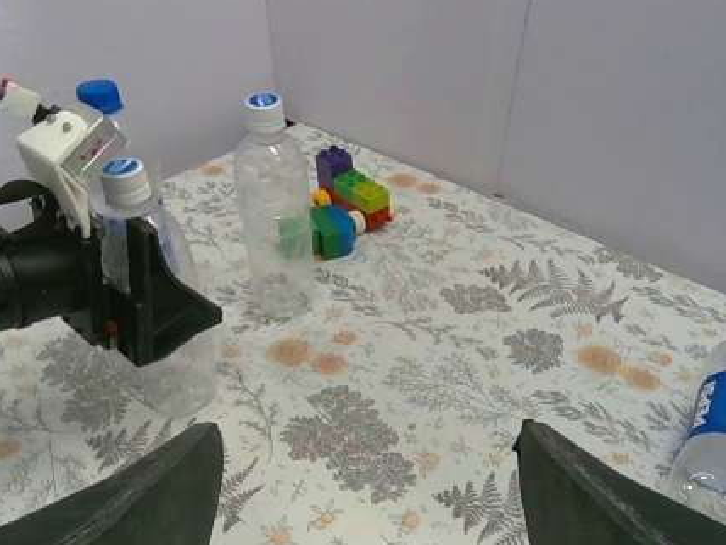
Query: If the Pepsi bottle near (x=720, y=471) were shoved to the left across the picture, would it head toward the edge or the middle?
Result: The middle.
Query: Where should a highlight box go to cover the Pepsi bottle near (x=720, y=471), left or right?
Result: Right.
